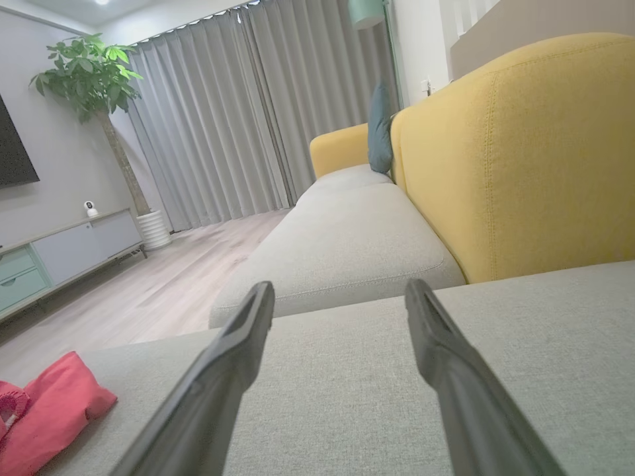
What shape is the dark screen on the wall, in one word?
Rectangular

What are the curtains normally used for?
Covering windows and blocking light

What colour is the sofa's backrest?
Mustard yellow

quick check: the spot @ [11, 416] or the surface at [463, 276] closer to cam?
the spot @ [11, 416]

